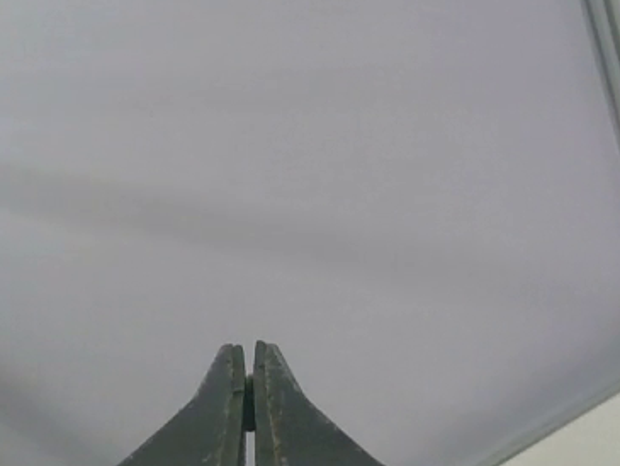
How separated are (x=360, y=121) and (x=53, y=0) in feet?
1.196

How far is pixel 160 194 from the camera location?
75.7 centimetres

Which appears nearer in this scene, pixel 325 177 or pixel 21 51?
pixel 21 51

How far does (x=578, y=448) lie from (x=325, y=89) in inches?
23.02

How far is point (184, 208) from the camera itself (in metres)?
0.771

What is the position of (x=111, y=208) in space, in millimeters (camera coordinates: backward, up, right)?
(-744, 28, -227)

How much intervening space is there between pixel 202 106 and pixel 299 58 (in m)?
0.122

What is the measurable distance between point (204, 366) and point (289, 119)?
1.066 ft

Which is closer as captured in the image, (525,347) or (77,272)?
(77,272)

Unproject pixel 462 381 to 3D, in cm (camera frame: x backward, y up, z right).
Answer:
(-96.3, -21.5, 21.9)

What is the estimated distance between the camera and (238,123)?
2.504ft

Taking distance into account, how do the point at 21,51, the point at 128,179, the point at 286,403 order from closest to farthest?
1. the point at 286,403
2. the point at 21,51
3. the point at 128,179

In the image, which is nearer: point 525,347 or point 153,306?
point 153,306

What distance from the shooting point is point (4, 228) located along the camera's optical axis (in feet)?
2.343

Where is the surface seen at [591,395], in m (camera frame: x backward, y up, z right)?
(-1.034, -0.250, 0.431)

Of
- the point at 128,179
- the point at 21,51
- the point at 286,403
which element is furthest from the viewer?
the point at 128,179

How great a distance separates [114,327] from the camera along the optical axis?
783 mm

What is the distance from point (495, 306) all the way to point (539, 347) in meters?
0.110

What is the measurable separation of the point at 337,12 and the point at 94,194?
341 mm

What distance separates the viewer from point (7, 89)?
0.679 meters

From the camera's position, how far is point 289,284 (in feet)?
2.751

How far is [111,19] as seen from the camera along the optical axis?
693 mm

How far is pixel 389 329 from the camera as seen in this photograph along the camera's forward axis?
0.901 metres
